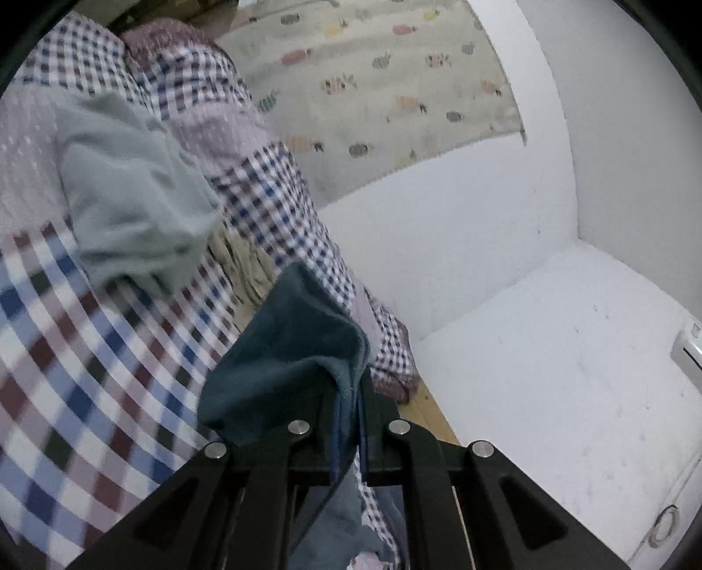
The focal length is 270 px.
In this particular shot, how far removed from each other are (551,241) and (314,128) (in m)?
1.954

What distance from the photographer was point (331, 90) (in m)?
0.967

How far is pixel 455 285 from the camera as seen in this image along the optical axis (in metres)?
1.663

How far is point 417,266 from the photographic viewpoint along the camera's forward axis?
1.531m

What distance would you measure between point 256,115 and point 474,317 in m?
1.743

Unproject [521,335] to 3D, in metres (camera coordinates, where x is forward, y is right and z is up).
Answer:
(1.459, 1.117, -0.198)

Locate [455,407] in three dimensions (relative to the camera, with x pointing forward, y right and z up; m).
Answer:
(1.310, 0.594, -0.559)

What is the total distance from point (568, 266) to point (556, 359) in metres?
0.960

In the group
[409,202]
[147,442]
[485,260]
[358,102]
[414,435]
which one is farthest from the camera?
[485,260]

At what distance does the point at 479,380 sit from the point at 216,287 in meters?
1.417

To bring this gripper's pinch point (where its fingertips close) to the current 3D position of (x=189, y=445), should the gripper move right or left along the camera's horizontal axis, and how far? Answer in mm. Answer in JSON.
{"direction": "left", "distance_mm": 174}

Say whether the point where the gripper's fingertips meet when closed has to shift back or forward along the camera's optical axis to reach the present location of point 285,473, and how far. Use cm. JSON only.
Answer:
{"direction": "back", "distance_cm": 7.2}

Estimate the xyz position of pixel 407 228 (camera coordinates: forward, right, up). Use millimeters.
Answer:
(1401, 333, 408)

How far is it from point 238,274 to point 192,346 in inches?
10.58

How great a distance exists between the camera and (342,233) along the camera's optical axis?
133.9cm

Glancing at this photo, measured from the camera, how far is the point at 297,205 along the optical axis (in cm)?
82.7

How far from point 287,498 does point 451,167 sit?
5.173 ft

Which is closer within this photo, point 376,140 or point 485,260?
point 376,140

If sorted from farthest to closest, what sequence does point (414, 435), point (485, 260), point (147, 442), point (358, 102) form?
point (485, 260)
point (358, 102)
point (147, 442)
point (414, 435)

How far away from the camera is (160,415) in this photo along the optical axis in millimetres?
222

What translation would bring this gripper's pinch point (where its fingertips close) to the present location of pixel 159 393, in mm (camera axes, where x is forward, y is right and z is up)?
(109, -208, -65)

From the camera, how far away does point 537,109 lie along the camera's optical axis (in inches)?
44.42

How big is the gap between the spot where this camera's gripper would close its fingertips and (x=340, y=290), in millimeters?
860

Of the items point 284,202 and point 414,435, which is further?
point 284,202

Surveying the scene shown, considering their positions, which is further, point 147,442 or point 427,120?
point 427,120

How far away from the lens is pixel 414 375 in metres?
1.267

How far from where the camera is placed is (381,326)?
3.913 feet
